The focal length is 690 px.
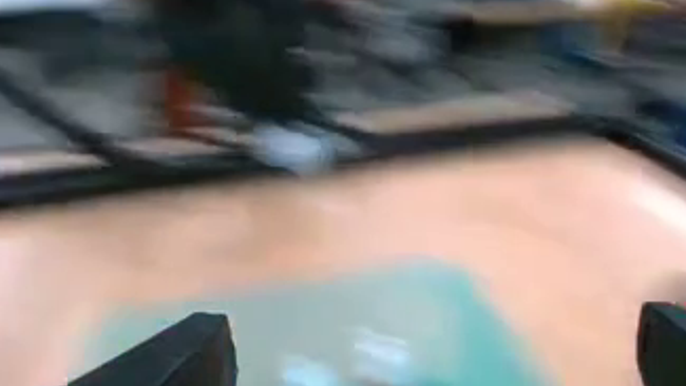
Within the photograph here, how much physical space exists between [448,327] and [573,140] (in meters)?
0.43

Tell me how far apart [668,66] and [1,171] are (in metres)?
3.62

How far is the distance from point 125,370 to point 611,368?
0.35m

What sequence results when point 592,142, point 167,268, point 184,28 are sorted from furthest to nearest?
point 592,142 > point 167,268 > point 184,28

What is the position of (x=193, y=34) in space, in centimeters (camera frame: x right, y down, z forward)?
(-6.4, -6.8, 30.0)

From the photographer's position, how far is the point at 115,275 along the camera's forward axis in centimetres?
53.2

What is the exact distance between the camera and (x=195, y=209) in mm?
637

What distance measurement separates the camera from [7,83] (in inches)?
24.54

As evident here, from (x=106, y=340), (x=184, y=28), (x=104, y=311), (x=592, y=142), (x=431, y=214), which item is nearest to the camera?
(x=184, y=28)

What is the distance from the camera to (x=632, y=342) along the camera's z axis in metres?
0.39

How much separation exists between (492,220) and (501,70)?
210.3 centimetres

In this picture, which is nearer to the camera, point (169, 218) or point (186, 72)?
point (186, 72)

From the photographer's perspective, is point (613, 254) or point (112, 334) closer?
point (112, 334)

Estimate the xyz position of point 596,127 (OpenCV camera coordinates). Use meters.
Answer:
(0.272, -0.070, 0.721)

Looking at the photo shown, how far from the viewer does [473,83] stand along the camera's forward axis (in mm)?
3017

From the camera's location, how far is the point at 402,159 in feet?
2.31

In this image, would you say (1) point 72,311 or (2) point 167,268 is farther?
(2) point 167,268

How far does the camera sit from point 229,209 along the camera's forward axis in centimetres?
63.1

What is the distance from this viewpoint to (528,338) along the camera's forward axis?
404 mm

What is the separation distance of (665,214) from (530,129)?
0.702 feet

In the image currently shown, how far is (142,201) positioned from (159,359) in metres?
0.61

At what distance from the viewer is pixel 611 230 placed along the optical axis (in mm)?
523

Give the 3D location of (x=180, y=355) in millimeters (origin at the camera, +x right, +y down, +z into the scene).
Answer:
(-20, 20, 84)
